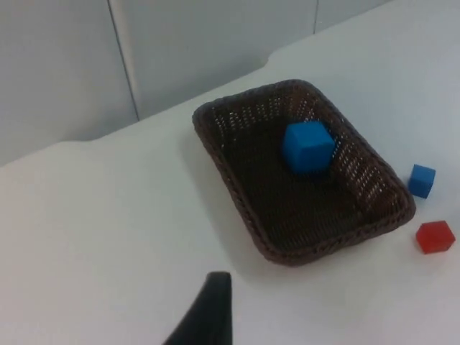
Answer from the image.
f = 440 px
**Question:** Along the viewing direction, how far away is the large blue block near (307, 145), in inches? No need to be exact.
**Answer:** about 22 in

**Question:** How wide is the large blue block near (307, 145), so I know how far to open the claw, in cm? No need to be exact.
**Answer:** about 8 cm

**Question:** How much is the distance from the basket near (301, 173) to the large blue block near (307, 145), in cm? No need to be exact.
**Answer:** about 5 cm

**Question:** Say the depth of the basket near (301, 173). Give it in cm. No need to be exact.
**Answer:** about 60 cm

